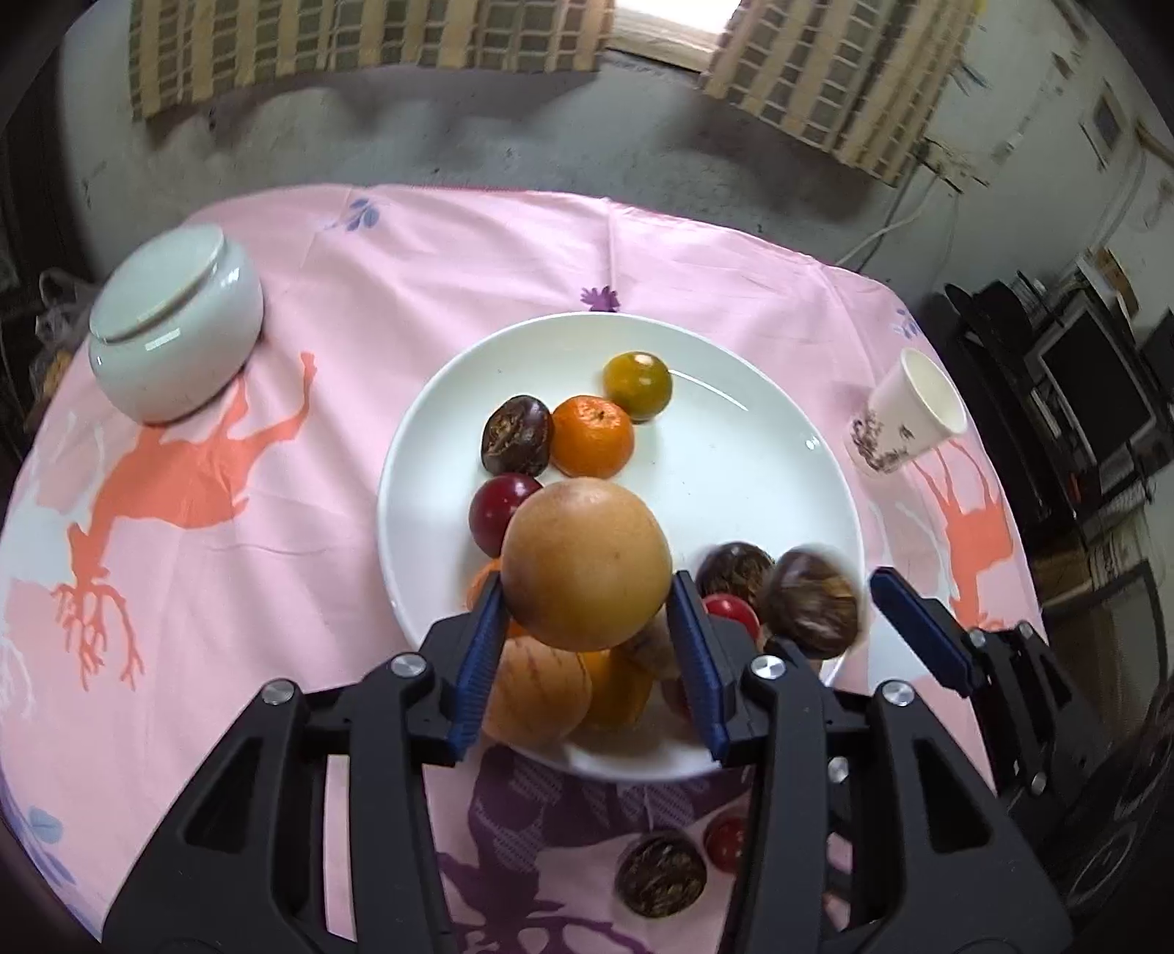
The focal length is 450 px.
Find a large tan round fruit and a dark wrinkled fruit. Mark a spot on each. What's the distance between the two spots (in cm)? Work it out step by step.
Large tan round fruit: at (585, 551), depth ≈ 10.1 cm
Dark wrinkled fruit: at (515, 439), depth ≈ 20.6 cm
Difference across the image ≈ 4.6 cm
Depth difference = 20.6 − 10.1 = 10.5 cm
Total distance = √(difference across the image² + depth difference²) = √(4.6² + 10.5²) = 11.5 cm
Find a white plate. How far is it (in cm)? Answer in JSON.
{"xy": [731, 461], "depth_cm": 26.8}
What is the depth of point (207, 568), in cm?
16.5
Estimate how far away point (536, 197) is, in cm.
36.9
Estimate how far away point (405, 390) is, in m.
0.243
